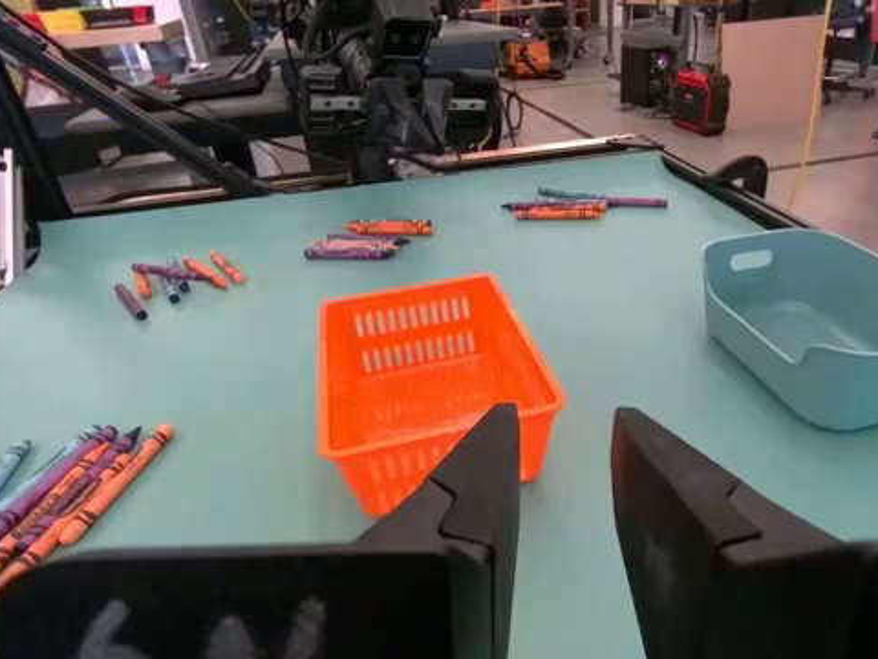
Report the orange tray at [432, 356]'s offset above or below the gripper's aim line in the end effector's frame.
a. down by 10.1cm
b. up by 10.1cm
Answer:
a
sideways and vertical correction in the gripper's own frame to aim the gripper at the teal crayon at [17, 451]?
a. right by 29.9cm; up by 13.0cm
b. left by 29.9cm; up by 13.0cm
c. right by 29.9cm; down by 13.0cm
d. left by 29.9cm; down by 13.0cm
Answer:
d
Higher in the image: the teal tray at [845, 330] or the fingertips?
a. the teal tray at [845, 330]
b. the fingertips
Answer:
a
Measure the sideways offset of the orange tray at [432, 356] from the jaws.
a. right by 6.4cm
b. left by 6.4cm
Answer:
b
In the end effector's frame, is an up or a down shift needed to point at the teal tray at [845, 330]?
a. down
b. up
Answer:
a
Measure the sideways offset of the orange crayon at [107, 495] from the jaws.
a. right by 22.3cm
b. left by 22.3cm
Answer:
b
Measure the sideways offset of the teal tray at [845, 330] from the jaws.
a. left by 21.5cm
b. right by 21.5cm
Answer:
b
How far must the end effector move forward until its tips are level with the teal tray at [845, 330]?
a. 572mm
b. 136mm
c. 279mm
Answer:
c
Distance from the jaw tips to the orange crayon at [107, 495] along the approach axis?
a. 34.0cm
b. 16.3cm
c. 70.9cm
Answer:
b
